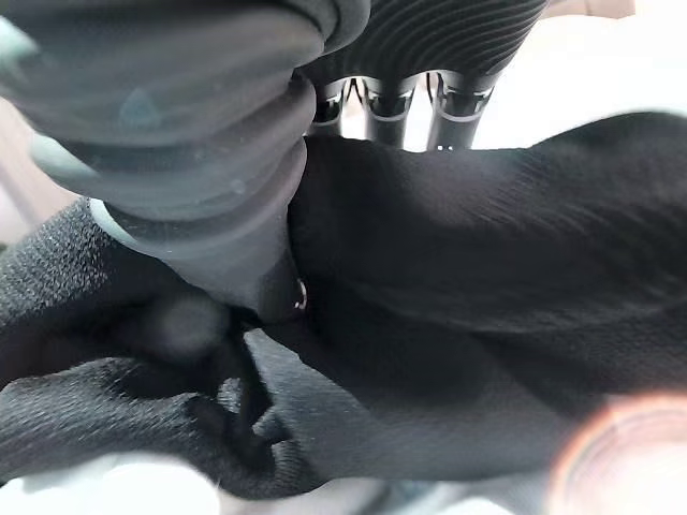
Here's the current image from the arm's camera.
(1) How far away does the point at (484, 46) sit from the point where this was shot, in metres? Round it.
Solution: ~0.09 m
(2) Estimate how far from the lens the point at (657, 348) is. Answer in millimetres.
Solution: ~68 mm
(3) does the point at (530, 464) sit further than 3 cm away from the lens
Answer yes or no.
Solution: yes
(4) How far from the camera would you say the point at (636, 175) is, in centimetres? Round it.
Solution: ~6 cm
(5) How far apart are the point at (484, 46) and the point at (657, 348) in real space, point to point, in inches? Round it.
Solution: ~3 in
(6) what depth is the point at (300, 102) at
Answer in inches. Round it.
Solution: ~2 in
